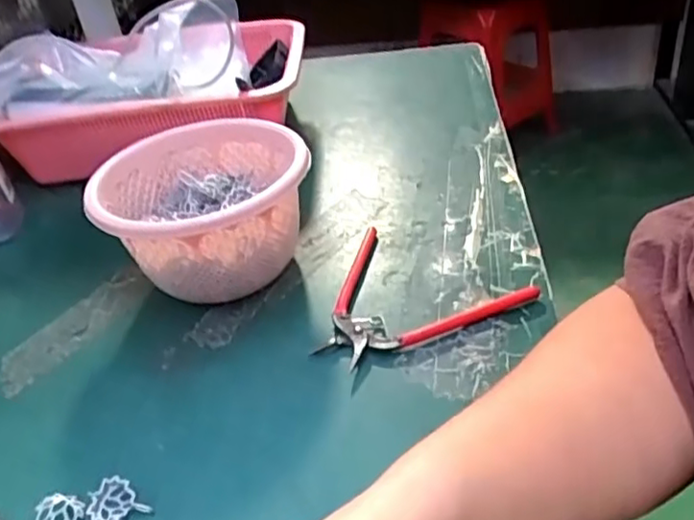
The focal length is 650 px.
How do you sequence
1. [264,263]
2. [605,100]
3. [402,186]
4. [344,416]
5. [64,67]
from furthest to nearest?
[605,100] → [64,67] → [402,186] → [264,263] → [344,416]

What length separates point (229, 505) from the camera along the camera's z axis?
343 mm

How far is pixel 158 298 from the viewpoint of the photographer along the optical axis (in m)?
0.462

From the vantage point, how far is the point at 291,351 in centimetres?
41.5

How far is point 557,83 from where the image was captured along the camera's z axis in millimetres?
2210

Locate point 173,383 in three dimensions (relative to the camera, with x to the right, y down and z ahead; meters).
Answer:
(-0.107, 0.076, 0.409)

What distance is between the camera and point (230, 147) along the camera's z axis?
0.502 meters

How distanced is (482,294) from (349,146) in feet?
0.809

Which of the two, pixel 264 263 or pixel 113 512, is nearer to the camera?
pixel 113 512

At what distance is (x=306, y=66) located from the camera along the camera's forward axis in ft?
2.445

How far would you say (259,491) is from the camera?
347 millimetres

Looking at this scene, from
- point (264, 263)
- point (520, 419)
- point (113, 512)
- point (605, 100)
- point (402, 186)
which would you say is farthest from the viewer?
point (605, 100)

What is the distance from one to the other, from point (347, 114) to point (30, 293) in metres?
0.345

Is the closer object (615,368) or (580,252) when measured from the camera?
(615,368)

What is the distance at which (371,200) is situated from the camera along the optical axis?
1.755 ft

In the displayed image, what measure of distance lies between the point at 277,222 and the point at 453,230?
144 mm

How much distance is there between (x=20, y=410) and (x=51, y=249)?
19.5 centimetres

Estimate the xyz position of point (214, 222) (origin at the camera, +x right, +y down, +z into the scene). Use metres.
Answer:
(-0.079, -0.023, 0.392)

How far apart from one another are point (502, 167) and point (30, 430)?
40.8cm

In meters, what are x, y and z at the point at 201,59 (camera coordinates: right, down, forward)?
(-0.148, -0.205, 0.670)

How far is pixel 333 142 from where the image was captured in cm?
63.6

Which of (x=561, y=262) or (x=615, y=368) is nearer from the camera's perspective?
(x=615, y=368)

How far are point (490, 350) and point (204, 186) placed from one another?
22.1 cm
